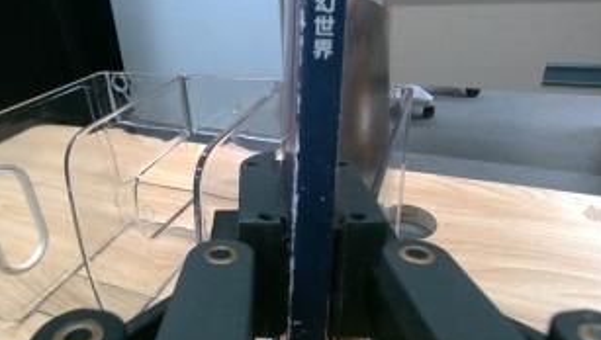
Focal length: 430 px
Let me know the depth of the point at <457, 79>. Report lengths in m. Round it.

1.4

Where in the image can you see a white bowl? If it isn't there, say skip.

skip

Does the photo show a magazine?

yes

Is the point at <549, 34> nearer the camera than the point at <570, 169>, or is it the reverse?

point at <549, 34>

